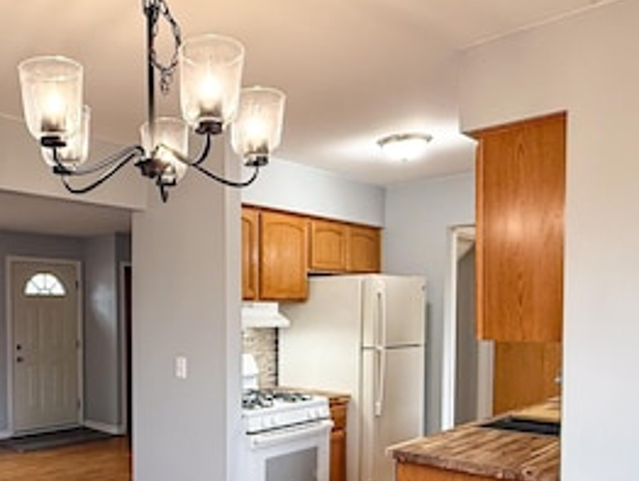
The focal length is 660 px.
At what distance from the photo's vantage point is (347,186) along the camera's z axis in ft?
16.2

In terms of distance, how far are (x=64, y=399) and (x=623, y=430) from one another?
6.42 metres

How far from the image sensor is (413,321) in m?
4.73

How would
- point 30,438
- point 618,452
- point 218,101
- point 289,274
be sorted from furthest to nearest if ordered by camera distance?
point 30,438 > point 289,274 > point 618,452 > point 218,101

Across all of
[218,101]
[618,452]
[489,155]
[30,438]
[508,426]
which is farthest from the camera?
[30,438]

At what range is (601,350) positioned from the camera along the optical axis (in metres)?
2.36

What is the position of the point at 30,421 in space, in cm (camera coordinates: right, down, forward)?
(-326, 203, 678)

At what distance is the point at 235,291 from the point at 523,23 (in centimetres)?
171

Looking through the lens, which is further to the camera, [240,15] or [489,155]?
[489,155]

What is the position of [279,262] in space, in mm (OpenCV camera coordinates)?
(-278, 154, 4186)

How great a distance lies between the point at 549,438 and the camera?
3.14 m

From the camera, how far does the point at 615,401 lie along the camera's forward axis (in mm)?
2326

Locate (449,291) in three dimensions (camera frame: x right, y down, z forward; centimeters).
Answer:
(88, 41, 506)

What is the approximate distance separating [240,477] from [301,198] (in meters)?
1.86

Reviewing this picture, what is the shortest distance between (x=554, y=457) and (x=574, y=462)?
354mm

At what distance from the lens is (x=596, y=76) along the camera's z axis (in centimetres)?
249

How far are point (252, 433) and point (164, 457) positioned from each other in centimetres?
53

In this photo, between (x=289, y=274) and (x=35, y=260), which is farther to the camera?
(x=35, y=260)

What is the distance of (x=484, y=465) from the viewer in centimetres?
257

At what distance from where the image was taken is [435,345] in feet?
16.8

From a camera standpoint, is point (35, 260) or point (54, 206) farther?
point (35, 260)

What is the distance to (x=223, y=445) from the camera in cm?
331

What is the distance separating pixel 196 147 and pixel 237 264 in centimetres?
68
